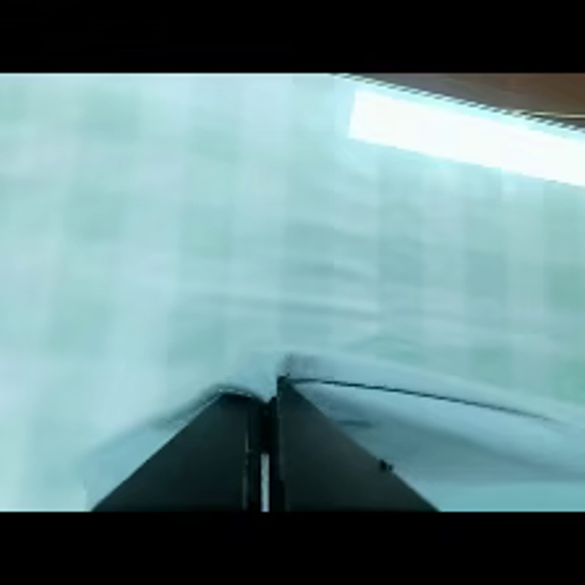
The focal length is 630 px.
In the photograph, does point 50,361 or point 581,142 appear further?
point 581,142

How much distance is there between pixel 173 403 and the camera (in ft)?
1.345

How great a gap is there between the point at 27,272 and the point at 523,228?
0.395 m

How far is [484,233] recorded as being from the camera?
1.704ft

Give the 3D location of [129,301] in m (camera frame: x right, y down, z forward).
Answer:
(-0.096, -0.001, 0.420)

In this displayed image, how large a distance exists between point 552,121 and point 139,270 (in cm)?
40.3

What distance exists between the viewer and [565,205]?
1.813ft

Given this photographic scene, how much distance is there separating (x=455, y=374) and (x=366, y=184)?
0.164 m

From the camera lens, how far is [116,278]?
0.422m

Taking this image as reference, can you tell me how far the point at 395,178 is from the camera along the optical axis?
20.01 inches

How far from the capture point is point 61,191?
16.78 inches

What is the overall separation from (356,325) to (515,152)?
0.231 meters

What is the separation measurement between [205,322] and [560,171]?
0.356 m

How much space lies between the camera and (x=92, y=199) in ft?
1.415

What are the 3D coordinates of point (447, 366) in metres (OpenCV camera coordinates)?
(0.133, 0.049, 0.476)

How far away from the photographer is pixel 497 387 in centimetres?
48.4

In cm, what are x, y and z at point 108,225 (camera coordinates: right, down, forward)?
(-11.3, -5.3, 43.0)

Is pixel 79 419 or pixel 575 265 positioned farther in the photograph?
pixel 575 265

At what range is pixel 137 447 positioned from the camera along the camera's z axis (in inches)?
15.61

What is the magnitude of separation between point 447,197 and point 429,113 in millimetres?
78
